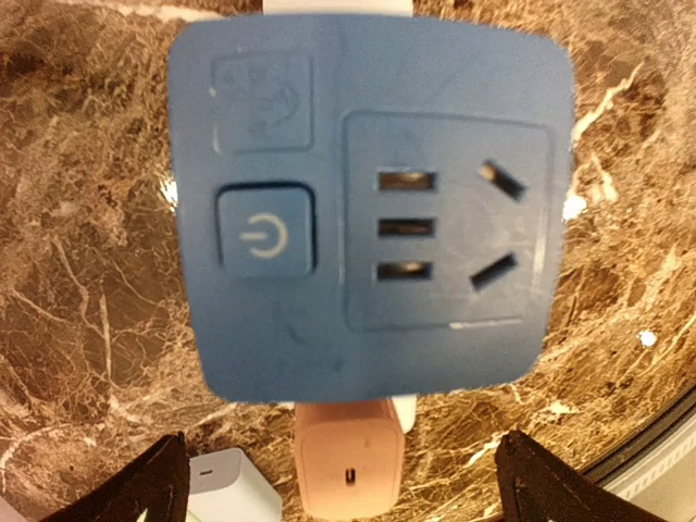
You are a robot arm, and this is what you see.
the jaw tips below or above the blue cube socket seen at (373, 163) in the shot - Below.
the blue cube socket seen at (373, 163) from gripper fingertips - 0.081 m.
